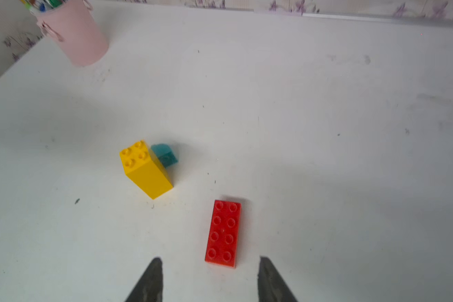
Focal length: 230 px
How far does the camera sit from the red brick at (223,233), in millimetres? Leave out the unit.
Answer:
263
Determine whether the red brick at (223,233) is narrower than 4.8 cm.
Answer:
yes
